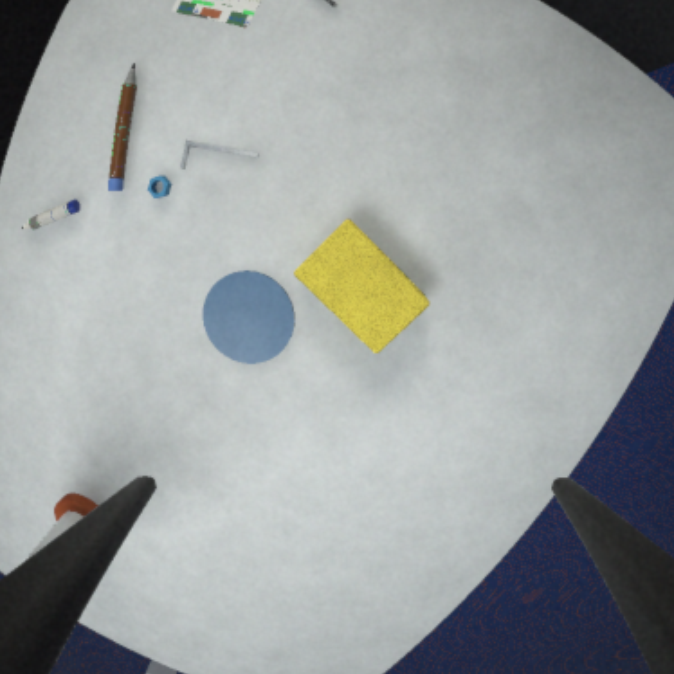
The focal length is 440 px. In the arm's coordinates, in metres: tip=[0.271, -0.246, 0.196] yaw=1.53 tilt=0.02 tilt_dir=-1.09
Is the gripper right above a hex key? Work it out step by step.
Hex key: pixel (213, 148)
Spot straight below the gripper: (360, 295)
Gap right in the image ~ -0.131 m
Gap up in the image ~ 0.130 m
Image right, in the arm's axes = (cos(yaw), sin(yaw)) = (cos(1.53), sin(1.53)) = (0.041, 0.999)
Image up, in the arm's axes = (-sin(yaw), cos(yaw)) = (-0.999, 0.041)
Move = gap right * image right + gap up * image up = -0.131 * (0.041, 0.999) + 0.130 * (-0.999, 0.041) = (-0.135, -0.126) m
New position = tip + move = (0.271, -0.246) + (-0.135, -0.126) = (0.136, -0.372) m
Length of the move = sqrt((-0.135)**2 + (-0.126)**2) = 0.185 m
Lined up (within 0.02 m)? 0.185 >= 0.02, so no
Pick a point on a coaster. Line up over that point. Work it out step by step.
Coaster: pixel (249, 318)
Spot straight below the gripper: (360, 295)
Gap right in the image ~ -0.103 m
Gap up in the image ~ -0.027 m
Image right, in the arm's axes = (cos(yaw), sin(yaw)) = (cos(1.53), sin(1.53)) = (0.041, 0.999)
Image up, in the arm's axes = (-sin(yaw), cos(yaw)) = (-0.999, 0.041)
Move = gap right * image right + gap up * image up = -0.103 * (0.041, 0.999) + (-0.027) * (-0.999, 0.041) = (0.023, -0.104) m
New position = tip + move = (0.271, -0.246) + (0.023, -0.104) = (0.294, -0.350) m
Length of the move = sqrt(0.023**2 + (-0.104)**2) = 0.107 m
Lined up before moving (within 0.02 m)? 0.107 >= 0.02, so no
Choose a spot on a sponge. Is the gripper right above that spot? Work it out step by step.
Sponge: pixel (361, 287)
Spot straight below the gripper: (360, 295)
Gap right in the image ~ 0.001 m
Gap up in the image ~ 0.006 m
Image right, in the arm's axes = (cos(yaw), sin(yaw)) = (cos(1.53), sin(1.53)) = (0.041, 0.999)
Image up, in the arm's axes = (-sin(yaw), cos(yaw)) = (-0.999, 0.041)
Move = gap right * image right + gap up * image up = 0.001 * (0.041, 0.999) + 0.006 * (-0.999, 0.041) = (-0.006, 0.001) m
New position = tip + move = (0.271, -0.246) + (-0.006, 0.001) = (0.265, -0.245) m
Length of the move = sqrt((-0.006)**2 + 0.001**2) = 0.006 m
Lined up (within 0.02 m)? 0.006 < 0.02, so yes
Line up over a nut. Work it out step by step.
Nut: pixel (154, 186)
Spot straight below the gripper: (360, 295)
Gap right in the image ~ -0.193 m
Gap up in the image ~ 0.100 m
Image right, in the arm's axes = (cos(yaw), sin(yaw)) = (cos(1.53), sin(1.53)) = (0.041, 0.999)
Image up, in the arm's axes = (-sin(yaw), cos(yaw)) = (-0.999, 0.041)
Move = gap right * image right + gap up * image up = -0.193 * (0.041, 0.999) + 0.100 * (-0.999, 0.041) = (-0.108, -0.189) m
New position = tip + move = (0.271, -0.246) + (-0.108, -0.189) = (0.163, -0.435) m
Length of the move = sqrt((-0.108)**2 + (-0.189)**2) = 0.218 m
Lined up before moving (within 0.02 m)? 0.218 >= 0.02, so no
